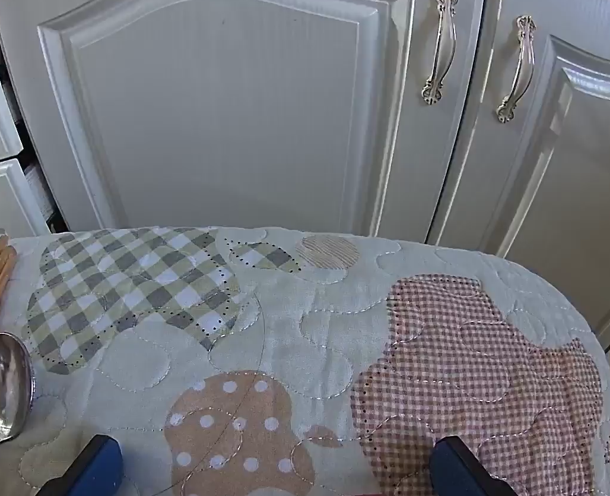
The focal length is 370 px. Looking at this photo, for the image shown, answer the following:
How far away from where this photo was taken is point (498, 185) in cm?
34.3

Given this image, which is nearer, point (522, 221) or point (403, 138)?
point (403, 138)

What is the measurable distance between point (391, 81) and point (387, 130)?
4.9 cm

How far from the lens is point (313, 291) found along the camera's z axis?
5.74 inches

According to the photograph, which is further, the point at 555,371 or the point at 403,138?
the point at 403,138

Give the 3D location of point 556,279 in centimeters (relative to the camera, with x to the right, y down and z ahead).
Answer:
(34.4, 1.9, 41.6)

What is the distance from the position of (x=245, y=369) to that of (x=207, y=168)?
276 millimetres

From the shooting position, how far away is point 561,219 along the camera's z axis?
35.4 centimetres

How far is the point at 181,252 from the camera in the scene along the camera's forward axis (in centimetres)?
16.1

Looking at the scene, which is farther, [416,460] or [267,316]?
[267,316]

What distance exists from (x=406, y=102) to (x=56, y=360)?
314mm

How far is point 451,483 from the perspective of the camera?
0.08 m

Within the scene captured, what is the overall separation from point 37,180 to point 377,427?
0.44m

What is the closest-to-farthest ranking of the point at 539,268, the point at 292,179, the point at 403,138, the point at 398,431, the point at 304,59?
the point at 398,431 → the point at 304,59 → the point at 403,138 → the point at 292,179 → the point at 539,268

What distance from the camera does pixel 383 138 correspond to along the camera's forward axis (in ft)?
1.07

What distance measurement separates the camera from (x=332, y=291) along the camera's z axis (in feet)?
0.48

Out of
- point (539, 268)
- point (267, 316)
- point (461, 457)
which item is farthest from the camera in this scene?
point (539, 268)

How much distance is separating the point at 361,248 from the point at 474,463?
10.8cm

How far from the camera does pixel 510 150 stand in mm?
314

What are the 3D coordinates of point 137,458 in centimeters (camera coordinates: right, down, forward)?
(-5.2, 6.3, 9.1)

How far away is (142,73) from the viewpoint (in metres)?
0.28

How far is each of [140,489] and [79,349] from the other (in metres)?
0.06

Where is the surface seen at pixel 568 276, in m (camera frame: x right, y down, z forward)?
(0.362, 0.013, 0.408)
